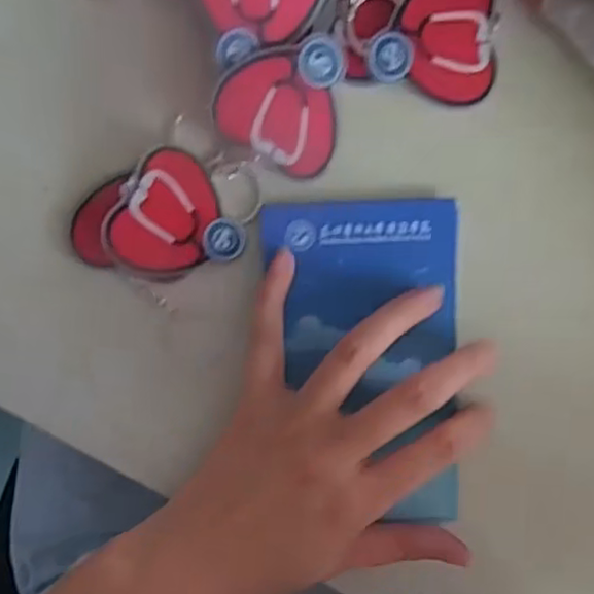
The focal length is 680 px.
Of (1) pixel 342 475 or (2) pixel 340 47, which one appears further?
(2) pixel 340 47

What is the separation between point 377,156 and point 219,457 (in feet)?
0.461

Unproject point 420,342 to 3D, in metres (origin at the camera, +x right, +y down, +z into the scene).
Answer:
(0.053, 0.021, 0.294)

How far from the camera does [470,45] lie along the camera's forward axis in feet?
0.984

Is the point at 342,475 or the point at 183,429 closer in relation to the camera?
the point at 342,475

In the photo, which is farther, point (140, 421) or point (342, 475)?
point (140, 421)

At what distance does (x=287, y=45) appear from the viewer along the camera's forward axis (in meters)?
0.292

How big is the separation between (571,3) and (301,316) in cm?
15.3

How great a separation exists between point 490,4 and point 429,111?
4.5 centimetres

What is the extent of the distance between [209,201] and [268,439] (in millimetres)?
101

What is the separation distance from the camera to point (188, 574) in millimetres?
258

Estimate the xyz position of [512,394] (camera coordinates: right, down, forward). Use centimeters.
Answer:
(9.8, 4.6, 30.9)

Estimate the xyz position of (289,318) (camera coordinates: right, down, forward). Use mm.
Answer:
(-3, 11, 293)

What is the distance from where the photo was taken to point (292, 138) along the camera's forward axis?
296 mm

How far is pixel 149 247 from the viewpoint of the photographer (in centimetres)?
29.4

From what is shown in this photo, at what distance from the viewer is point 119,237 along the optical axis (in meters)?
0.291

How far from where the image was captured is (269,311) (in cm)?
28.3

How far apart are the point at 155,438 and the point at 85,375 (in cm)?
4.2

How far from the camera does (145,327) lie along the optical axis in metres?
0.303

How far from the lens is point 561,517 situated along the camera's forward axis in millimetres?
299

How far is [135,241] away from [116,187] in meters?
0.022
